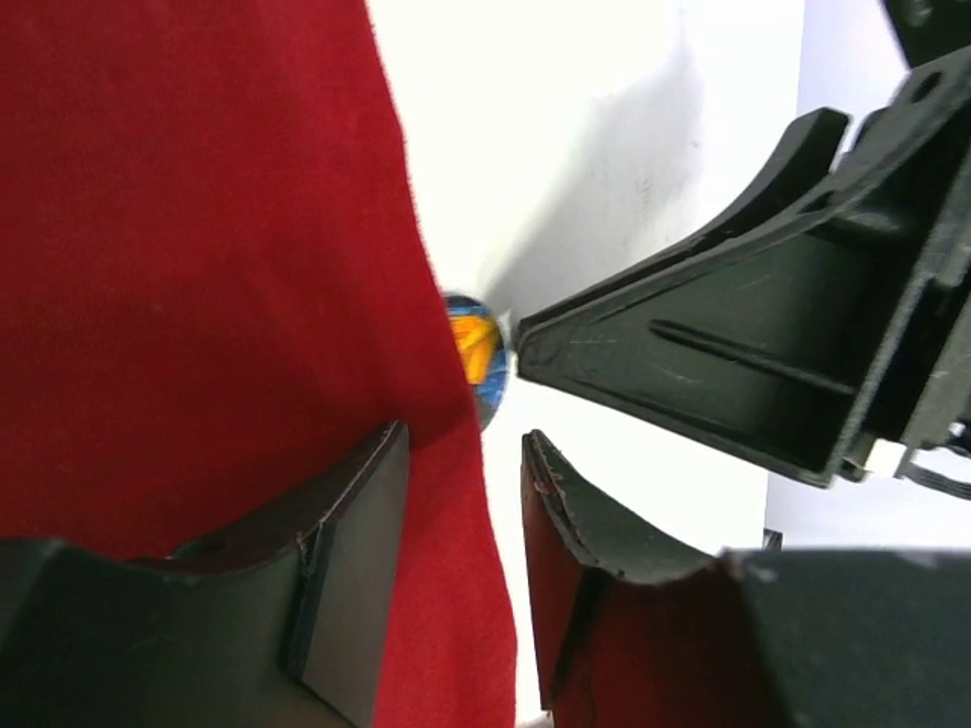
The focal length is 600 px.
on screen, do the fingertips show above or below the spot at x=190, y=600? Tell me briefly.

The fingertips appear above the spot at x=190, y=600 in the shot.

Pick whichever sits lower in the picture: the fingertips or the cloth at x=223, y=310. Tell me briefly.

In the picture, the fingertips appear lower than the cloth at x=223, y=310.

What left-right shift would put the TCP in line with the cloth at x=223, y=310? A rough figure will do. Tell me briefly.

Roughly 42 mm left.

